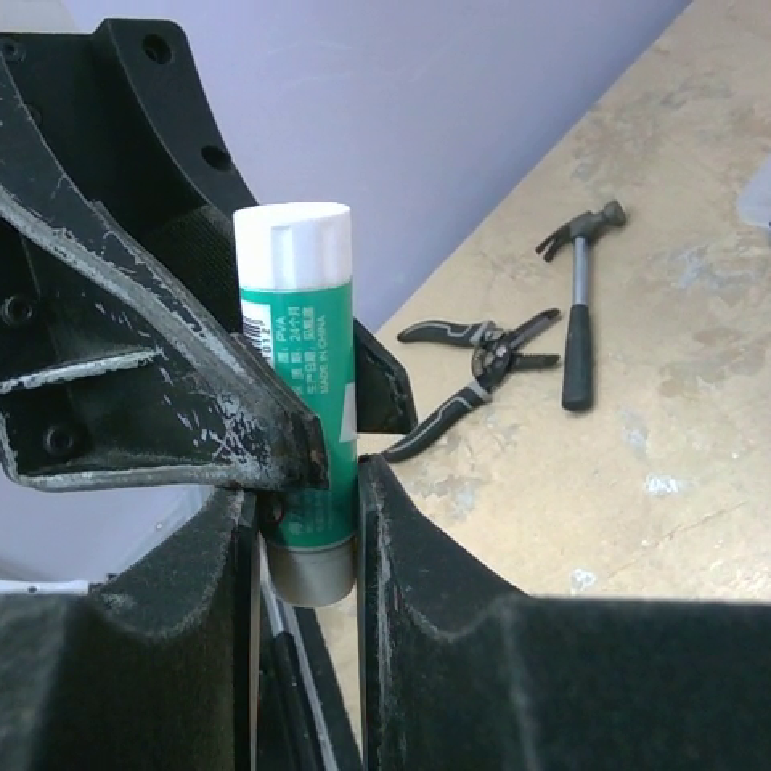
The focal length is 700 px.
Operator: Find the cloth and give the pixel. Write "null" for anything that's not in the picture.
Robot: null
Operator: How far does the hammer sit from the gripper fingertips, in metres? Round it. Write "null" for anything that's not in the picture.
Robot: Close to 0.38 metres.
